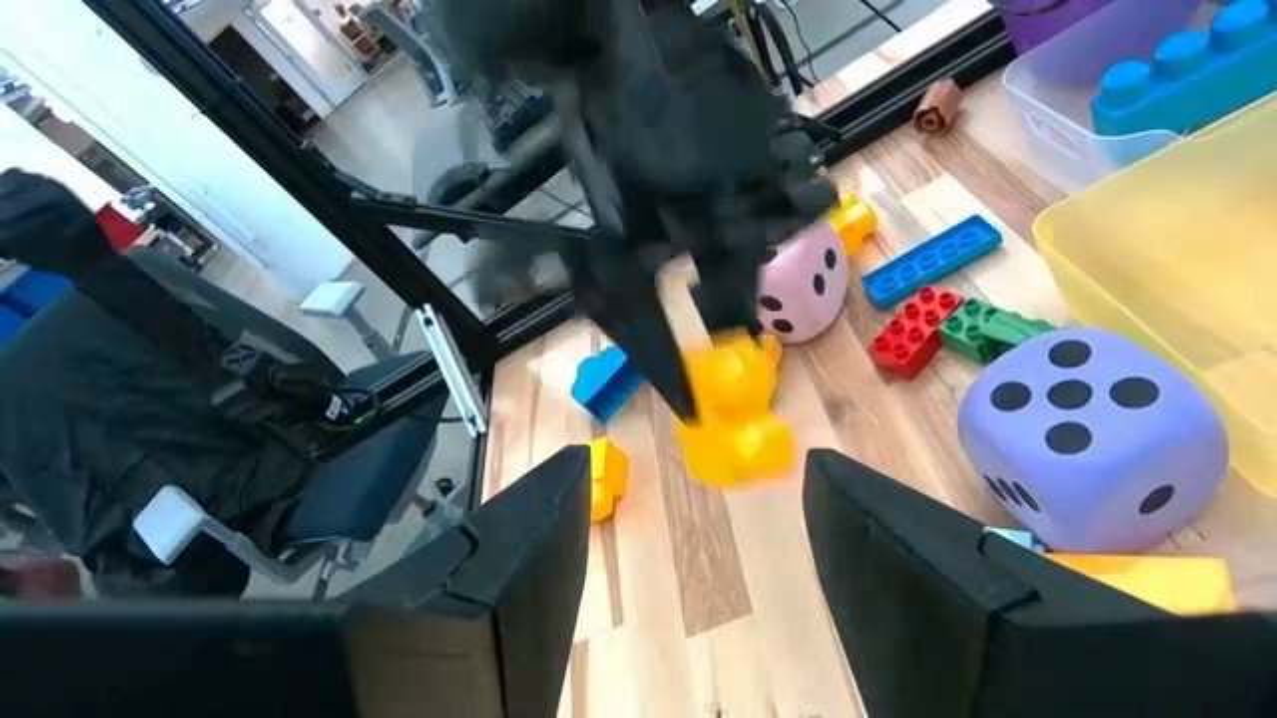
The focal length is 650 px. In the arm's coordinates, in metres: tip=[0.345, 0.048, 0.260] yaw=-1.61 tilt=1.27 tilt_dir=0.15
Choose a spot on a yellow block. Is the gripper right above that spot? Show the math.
Yellow block: at (1182, 585)
Going straight down, the gripper lands: below the picture
Gap right in the picture ≈ 0.097 m
Gap up in the picture ≈ 0.068 m
Picture right, in the arm's axes = (cos(yaw), sin(yaw)) = (cos(-1.61), sin(-1.61)) = (-0.039, -0.999)
Picture up, in the arm's axes = (-sin(yaw), cos(yaw)) = (0.999, -0.039)
Move = gap right × picture right + gap up × picture up = 0.097 × (-0.039, -0.999) + 0.068 × (0.999, -0.039) = (0.064, -0.100) m
Goal = tip + move = (0.345, 0.048) + (0.064, -0.100) = (0.409, -0.052) m
Distance to move = √(0.064² + (-0.100)²) = 0.119 m
Lined up (within 0.02 m)? 0.119 ≥ 0.02, so no
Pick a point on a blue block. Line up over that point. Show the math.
Blue block: at (968, 240)
Going straight down, the gripper lands: below the picture
Gap right in the picture ≈ 0.111 m
Gap up in the picture ≈ 0.340 m
Picture right, in the arm's axes = (cos(yaw), sin(yaw)) = (cos(-1.61), sin(-1.61)) = (-0.039, -0.999)
Picture up, in the arm's axes = (-sin(yaw), cos(yaw)) = (0.999, -0.039)
Move = gap right × picture right + gap up × picture up = 0.111 × (-0.039, -0.999) + 0.340 × (0.999, -0.039) = (0.335, -0.124) m
Goal = tip + move = (0.345, 0.048) + (0.335, -0.124) = (0.680, -0.076) m
Distance to move = √(0.335² + (-0.124)²) = 0.357 m
Lined up already (within 0.02 m)? 0.357 ≥ 0.02, so no
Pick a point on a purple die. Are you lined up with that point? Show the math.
Purple die: at (1088, 425)
Going straight down, the gripper lands: below the picture
Gap right in the picture ≈ 0.092 m
Gap up in the picture ≈ 0.119 m
Picture right, in the arm's axes = (cos(yaw), sin(yaw)) = (cos(-1.61), sin(-1.61)) = (-0.039, -0.999)
Picture up, in the arm's axes = (-sin(yaw), cos(yaw)) = (0.999, -0.039)
Move = gap right × picture right + gap up × picture up = 0.092 × (-0.039, -0.999) + 0.119 × (0.999, -0.039) = (0.115, -0.097) m
Goal = tip + move = (0.345, 0.048) + (0.115, -0.097) = (0.460, -0.049) m
Distance to move = √(0.115² + (-0.097)²) = 0.150 m
Lined up (within 0.02 m)? 0.150 ≥ 0.02, so no
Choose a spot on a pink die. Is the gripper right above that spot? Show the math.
Pink die: at (805, 272)
Going straight down, the gripper lands: below the picture
Gap right in the picture ≈ 0.001 m
Gap up in the picture ≈ 0.324 m
Picture right, in the arm's axes = (cos(yaw), sin(yaw)) = (cos(-1.61), sin(-1.61)) = (-0.039, -0.999)
Picture up, in the arm's axes = (-sin(yaw), cos(yaw)) = (0.999, -0.039)
Move = gap right × picture right + gap up × picture up = 0.001 × (-0.039, -0.999) + 0.324 × (0.999, -0.039) = (0.324, -0.014) m
Goal = tip + move = (0.345, 0.048) + (0.324, -0.014) = (0.669, 0.034) m
Distance to move = √(0.324² + (-0.014)²) = 0.324 m
Lined up (within 0.02 m)? 0.324 ≥ 0.02, so no
